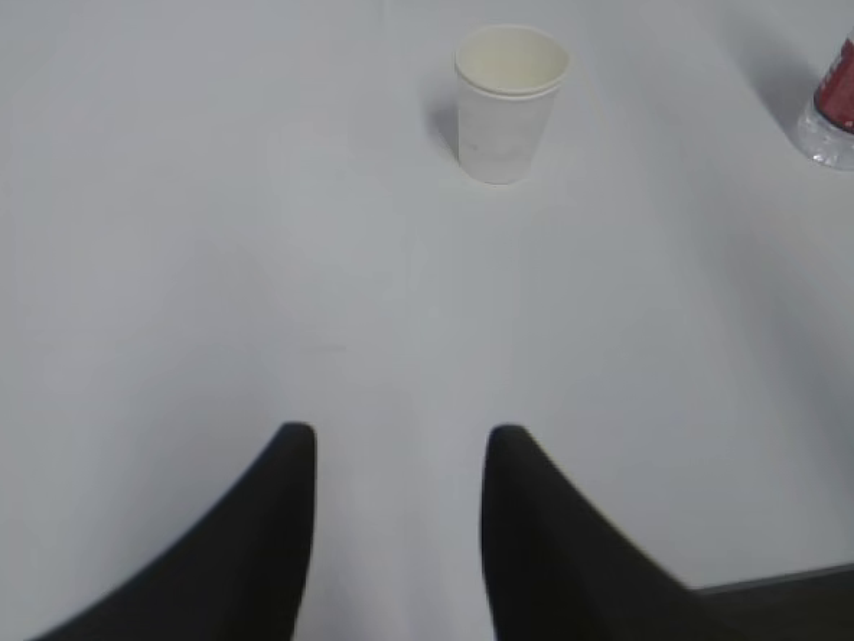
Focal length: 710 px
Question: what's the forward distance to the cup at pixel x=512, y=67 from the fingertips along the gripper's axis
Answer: Around 39.2 centimeters

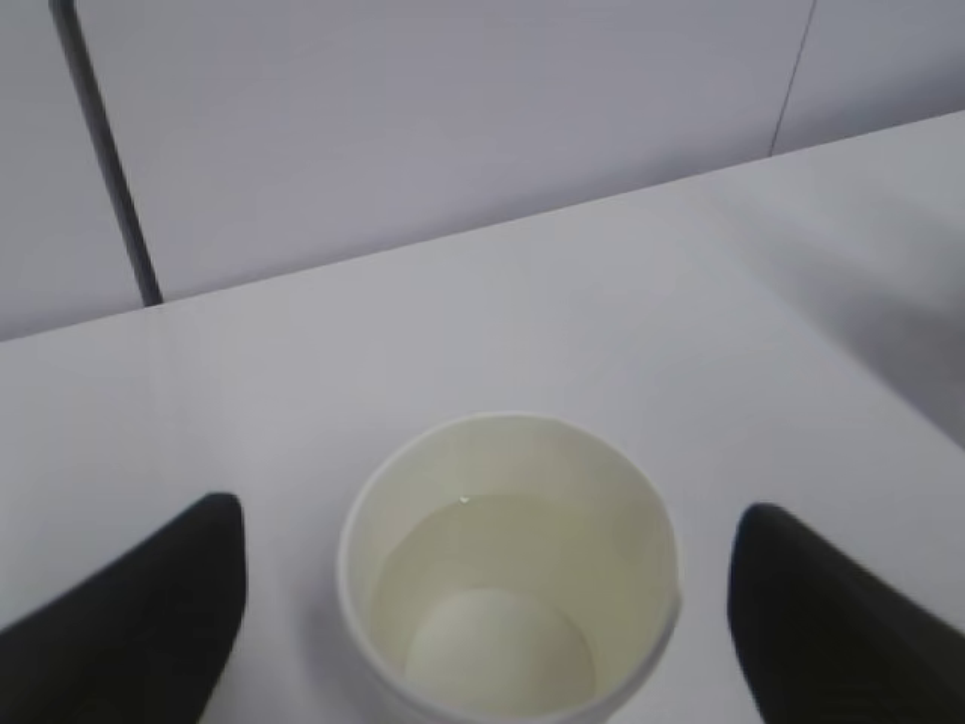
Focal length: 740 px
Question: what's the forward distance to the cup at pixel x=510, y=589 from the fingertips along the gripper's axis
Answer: Around 8.5 centimeters

